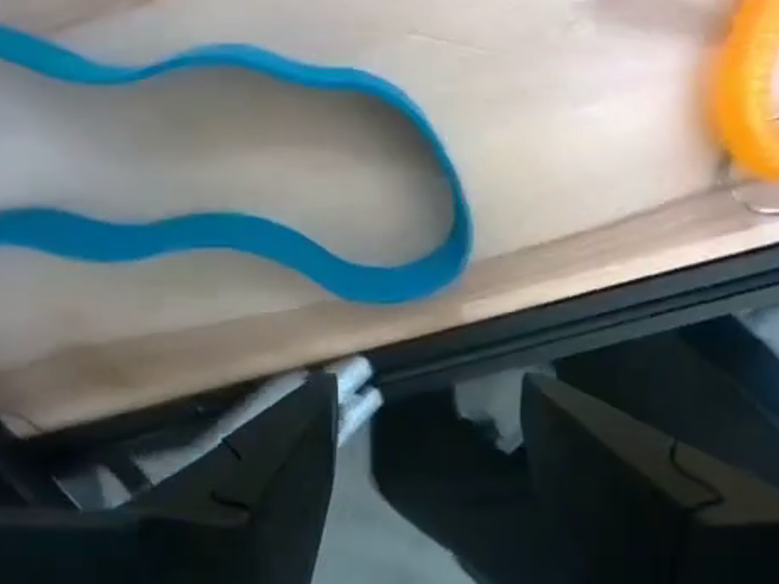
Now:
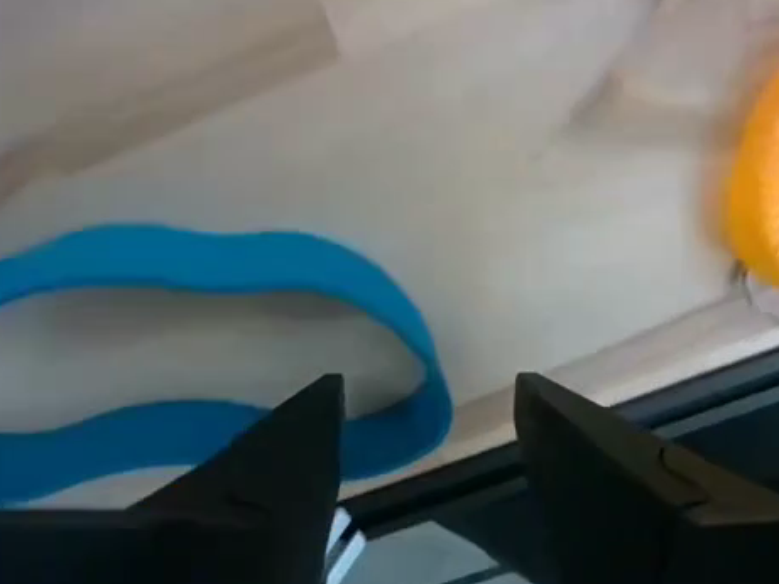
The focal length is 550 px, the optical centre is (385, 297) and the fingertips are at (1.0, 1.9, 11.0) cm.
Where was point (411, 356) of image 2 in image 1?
[445, 204]
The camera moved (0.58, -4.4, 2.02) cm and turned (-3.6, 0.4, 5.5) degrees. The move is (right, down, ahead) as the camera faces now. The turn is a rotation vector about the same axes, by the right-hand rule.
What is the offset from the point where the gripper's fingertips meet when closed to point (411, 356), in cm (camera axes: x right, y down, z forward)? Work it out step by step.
Same point in image 1: (445, 204)
Lens distortion: small
With the camera's turn undone = (445, 204) rotated by (3.6, -0.4, -5.5) degrees = (431, 163)
Shift in y = 163 - 356 = -193 px
Pixels from centre = 163 - 297 = -134 px
Depth = (focal length · move down - pixels from centre · move ahead) / shift = (550 · (-4.4) - (-134) · 2.02) / (-193) = (-2420 - (-270.68)) / (-193) = -2149.32 / (-193) = 11.1 cm
Right of the camera = (x - centre x) · depth / focal length = (411 - 385) · 11.1 / 550 = 0.5 cm
Down from the camera = (y - centre y) · depth / focal length = (356 - 297) · 11.1 / 550 = 1.2 cm
From the fingertips = (right, down, depth) - fingertips = (0.5, 1.2, 11.1) - (1.0, 1.9, 11.0) = (-0.5, -0.7, 0.1) cm
If I closed now, would that point be between the fingertips? yes
